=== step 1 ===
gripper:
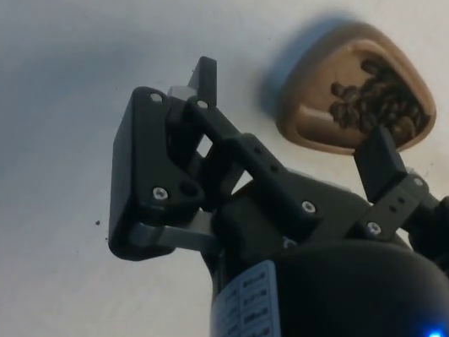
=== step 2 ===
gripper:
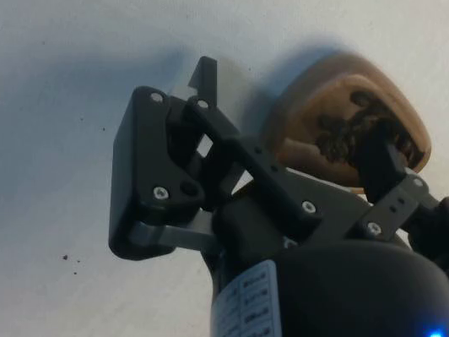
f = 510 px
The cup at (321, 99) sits 25.4 centimetres from the camera.
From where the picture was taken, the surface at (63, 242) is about 32.5 centimetres away.
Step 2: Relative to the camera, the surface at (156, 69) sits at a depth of 25.3 centimetres.
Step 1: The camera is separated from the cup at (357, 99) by 30.5 centimetres.
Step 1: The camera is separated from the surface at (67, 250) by 37.7 centimetres.
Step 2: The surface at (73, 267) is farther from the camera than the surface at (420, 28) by 8.8 centimetres.
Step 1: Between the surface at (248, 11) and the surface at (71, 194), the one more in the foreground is the surface at (248, 11).
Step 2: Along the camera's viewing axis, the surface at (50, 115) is 26.4 centimetres out.
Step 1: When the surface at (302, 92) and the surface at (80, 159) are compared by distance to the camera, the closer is the surface at (302, 92).
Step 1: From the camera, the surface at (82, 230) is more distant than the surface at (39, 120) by 5.9 centimetres.
